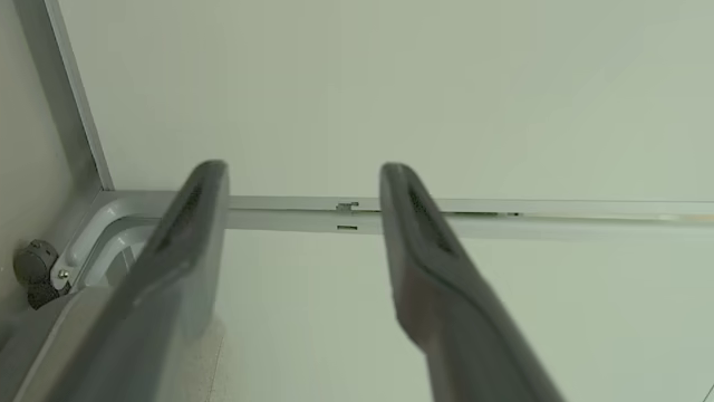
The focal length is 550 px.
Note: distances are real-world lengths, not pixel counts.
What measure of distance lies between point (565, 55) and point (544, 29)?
4.9cm

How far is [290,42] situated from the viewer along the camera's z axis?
2.416 feet

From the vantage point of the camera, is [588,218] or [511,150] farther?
[588,218]

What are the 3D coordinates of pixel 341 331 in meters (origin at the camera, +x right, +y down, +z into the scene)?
(-0.032, 0.256, 1.114)

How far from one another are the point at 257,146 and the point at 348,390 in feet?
2.114

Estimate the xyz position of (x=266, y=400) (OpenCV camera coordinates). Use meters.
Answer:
(-0.205, 0.447, 1.250)

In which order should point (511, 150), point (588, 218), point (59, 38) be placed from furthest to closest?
point (588, 218) > point (511, 150) > point (59, 38)

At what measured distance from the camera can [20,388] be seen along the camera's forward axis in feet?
1.965

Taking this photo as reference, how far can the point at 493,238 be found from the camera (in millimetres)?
966

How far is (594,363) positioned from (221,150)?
0.851 m

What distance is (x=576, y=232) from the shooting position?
954 millimetres

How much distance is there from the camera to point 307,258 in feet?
3.255

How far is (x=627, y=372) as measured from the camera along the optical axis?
118.4 centimetres

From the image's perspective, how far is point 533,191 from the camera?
35.52 inches

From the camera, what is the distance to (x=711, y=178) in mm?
883

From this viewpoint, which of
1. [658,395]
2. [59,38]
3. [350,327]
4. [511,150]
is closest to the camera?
[59,38]

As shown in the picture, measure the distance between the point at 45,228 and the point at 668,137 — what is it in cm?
95.0

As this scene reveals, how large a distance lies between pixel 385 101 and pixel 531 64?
0.663 feet

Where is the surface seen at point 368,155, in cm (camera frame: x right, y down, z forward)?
(1.8, -7.1, 85.3)

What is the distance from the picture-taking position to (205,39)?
72.9cm

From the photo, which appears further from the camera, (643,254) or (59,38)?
(643,254)

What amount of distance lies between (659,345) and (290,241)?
29.13 inches
